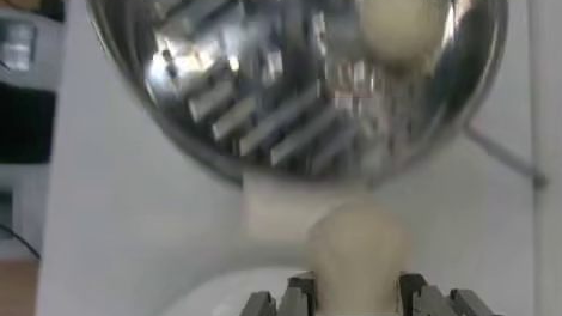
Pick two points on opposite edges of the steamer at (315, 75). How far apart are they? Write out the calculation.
True size ≈ 25.1 cm
Edges: (124, 75), (494, 75)
Size in pixels = 494 - 124 = 370 px
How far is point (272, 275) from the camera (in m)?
0.439
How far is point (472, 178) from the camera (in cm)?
50.8
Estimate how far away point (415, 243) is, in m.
0.486
